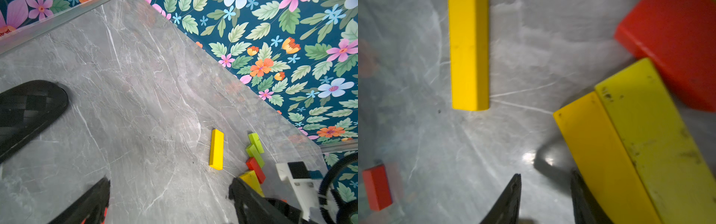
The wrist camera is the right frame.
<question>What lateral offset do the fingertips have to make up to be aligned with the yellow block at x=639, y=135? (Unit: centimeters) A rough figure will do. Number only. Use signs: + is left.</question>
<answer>-5</answer>
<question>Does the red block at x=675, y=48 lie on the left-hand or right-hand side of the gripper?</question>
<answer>right</answer>
